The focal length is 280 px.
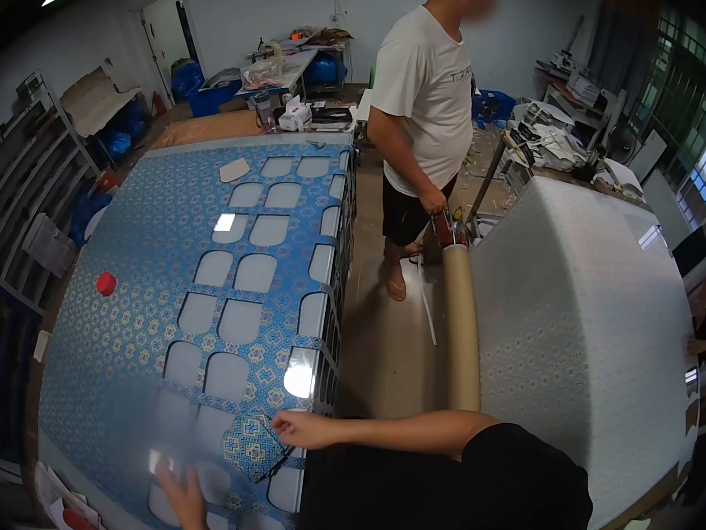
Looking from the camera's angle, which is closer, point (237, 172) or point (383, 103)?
point (383, 103)

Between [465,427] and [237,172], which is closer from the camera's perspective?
[465,427]

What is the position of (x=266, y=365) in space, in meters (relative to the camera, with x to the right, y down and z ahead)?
(-0.213, 0.251, 0.637)

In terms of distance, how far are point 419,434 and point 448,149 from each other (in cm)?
84.3

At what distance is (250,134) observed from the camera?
1156 millimetres

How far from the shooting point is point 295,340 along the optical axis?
66.9cm

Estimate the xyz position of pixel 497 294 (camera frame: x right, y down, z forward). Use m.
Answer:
(0.696, 0.143, 1.203)

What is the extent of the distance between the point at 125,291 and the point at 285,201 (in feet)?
2.24

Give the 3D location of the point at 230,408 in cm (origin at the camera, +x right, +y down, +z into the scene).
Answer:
(-30.0, 35.8, 57.3)

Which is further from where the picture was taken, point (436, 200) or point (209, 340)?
point (436, 200)

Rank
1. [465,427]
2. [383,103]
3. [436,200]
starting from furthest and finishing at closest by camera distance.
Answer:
1. [436,200]
2. [383,103]
3. [465,427]

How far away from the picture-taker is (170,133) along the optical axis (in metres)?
1.28

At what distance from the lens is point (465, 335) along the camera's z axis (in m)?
1.31

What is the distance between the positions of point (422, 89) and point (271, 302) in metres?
0.73

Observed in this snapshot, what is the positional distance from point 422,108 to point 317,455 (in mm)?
989

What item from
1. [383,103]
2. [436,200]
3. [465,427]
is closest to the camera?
[465,427]

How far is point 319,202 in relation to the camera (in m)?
0.90

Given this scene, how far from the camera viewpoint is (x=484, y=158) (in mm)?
2269

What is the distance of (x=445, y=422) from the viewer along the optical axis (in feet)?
1.25

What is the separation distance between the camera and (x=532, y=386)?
33.56 inches

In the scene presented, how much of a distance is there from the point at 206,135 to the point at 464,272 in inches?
61.09

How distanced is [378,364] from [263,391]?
1.02 metres

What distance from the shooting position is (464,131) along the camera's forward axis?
0.82 metres
